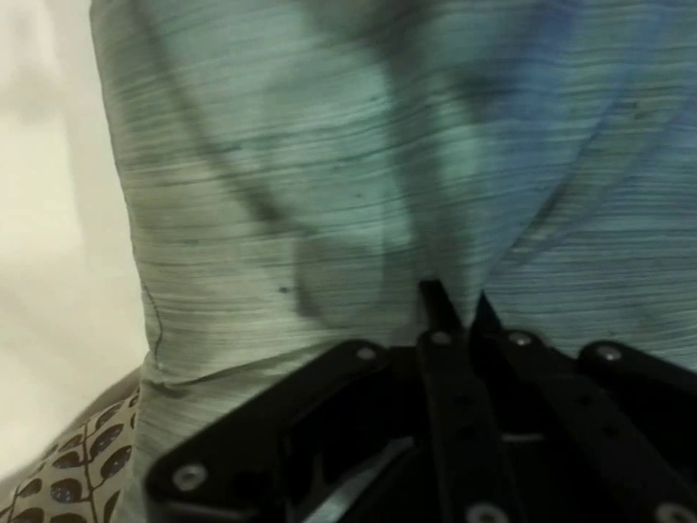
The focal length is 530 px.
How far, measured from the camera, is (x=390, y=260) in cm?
16.8

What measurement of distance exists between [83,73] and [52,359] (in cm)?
17.5

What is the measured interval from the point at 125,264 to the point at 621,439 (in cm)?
30.2

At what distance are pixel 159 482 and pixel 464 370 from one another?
60mm

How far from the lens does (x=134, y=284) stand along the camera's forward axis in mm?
330

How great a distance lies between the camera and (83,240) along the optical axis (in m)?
0.32

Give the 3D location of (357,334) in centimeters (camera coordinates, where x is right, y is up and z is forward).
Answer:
(0.3, -2.3, 16.9)

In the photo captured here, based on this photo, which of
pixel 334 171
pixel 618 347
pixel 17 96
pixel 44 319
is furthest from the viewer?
pixel 44 319

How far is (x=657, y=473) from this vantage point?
7.6 centimetres

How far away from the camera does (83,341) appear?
334mm

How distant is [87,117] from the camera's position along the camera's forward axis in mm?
305

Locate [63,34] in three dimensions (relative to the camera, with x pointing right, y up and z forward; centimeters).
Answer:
(-15.7, 12.5, 29.4)

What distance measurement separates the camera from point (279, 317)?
0.17m

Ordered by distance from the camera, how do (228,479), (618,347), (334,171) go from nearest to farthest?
(228,479) < (618,347) < (334,171)

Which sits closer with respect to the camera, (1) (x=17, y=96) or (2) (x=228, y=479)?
(2) (x=228, y=479)

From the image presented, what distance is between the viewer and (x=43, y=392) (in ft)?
1.11

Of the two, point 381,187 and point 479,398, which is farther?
point 381,187

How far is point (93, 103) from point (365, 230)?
8.58 inches

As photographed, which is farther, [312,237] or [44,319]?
[44,319]

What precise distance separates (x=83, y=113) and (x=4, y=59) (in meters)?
0.05

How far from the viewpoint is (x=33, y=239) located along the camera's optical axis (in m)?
0.32

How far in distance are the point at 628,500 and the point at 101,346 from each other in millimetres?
328

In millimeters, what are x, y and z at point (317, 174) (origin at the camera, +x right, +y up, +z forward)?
(-10, 27, 165)
